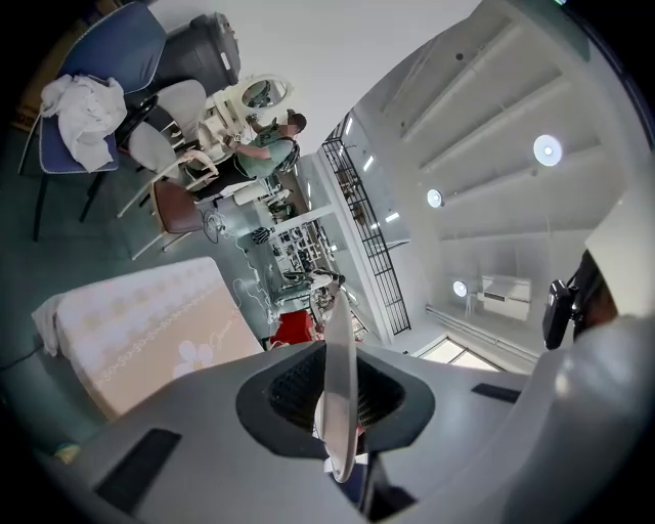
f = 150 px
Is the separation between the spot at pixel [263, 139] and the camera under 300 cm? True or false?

True.

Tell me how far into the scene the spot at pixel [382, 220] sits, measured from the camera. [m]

Close to 7.450 m.

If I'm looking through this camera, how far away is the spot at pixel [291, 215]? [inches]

I'd estimate 301.9 in.

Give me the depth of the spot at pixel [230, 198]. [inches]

Approximately 104.0 in.

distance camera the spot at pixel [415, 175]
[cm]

Looks like 510.6 cm.

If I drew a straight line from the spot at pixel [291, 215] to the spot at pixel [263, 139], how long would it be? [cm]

About 650.6 cm, straight-line.

